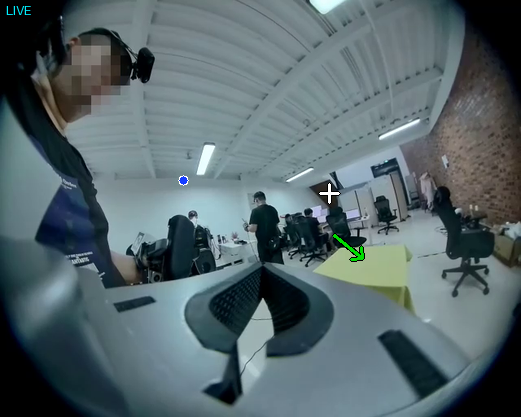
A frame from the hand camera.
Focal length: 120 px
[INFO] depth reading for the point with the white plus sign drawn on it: 5.67 m
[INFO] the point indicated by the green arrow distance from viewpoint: 0.76 m
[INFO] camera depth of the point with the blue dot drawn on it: 3.11 m
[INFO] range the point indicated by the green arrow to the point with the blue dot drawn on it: 3.98 m
